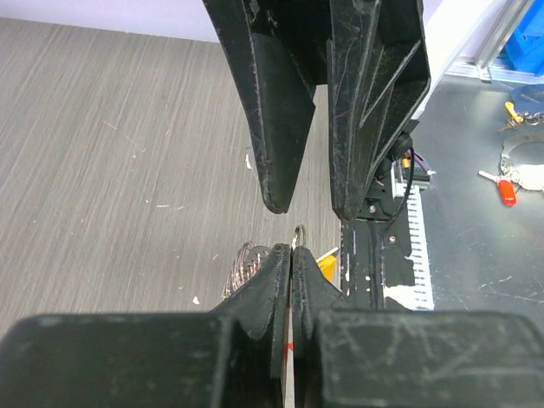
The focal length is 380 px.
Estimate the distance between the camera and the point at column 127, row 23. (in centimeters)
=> 76
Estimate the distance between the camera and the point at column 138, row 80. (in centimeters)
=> 69
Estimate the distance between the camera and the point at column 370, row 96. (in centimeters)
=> 15
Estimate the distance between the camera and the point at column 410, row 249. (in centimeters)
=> 54
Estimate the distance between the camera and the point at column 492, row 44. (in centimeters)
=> 72
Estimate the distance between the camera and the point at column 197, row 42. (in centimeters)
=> 75
